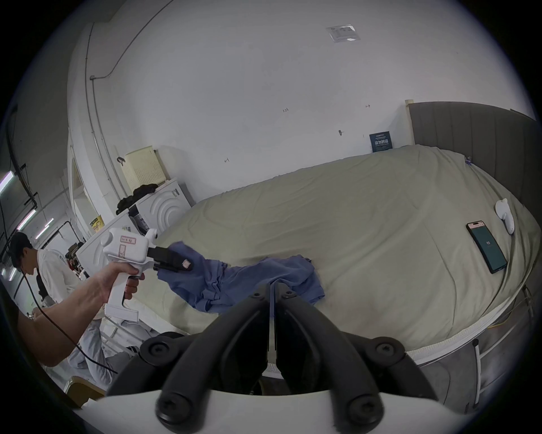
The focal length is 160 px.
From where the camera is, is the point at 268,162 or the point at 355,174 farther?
the point at 268,162

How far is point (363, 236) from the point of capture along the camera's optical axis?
0.36 m

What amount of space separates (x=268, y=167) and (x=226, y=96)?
28.38 inches

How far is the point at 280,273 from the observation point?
0.993 feet

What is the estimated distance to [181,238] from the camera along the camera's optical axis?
823mm

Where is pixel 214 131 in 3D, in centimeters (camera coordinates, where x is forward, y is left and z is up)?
(123.0, 50.2, 75.7)

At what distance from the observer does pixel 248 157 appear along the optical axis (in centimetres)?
129.5

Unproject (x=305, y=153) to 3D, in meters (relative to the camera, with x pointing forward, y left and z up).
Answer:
(1.167, -0.268, 0.495)

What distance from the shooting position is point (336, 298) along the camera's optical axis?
26.1 cm

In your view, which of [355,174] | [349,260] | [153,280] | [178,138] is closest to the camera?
[349,260]

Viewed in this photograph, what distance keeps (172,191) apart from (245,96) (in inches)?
43.43

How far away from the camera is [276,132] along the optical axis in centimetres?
113.4

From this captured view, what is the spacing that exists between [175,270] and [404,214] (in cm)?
62.7

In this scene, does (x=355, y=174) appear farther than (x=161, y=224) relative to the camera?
No

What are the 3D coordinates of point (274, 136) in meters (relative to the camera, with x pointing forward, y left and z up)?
(1.153, -0.028, 0.633)

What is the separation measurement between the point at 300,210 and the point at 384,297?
42.2 centimetres

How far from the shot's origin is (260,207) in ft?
2.50

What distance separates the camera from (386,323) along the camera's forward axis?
176 mm

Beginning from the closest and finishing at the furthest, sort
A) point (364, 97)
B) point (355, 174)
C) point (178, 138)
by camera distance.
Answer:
point (355, 174) → point (364, 97) → point (178, 138)

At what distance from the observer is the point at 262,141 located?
46.95 inches

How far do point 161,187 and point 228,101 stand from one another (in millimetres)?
976

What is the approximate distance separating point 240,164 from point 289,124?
0.54 m

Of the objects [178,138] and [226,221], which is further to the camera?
[178,138]
